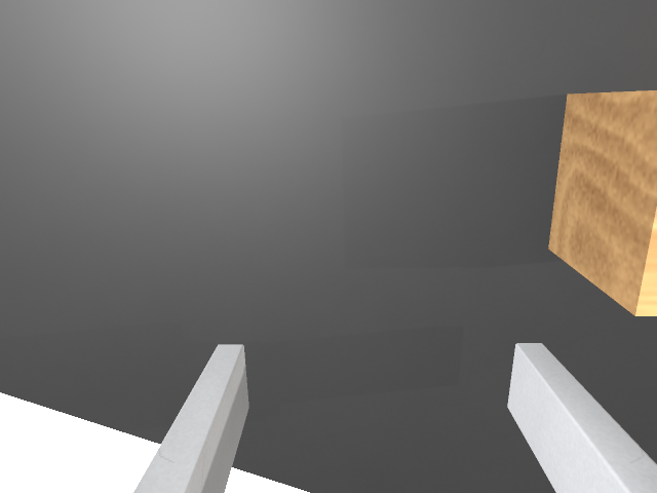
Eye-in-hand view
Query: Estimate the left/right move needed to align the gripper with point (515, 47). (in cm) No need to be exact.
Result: right: 3 cm
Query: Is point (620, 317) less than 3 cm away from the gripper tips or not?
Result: nope
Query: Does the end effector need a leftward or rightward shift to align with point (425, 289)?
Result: right
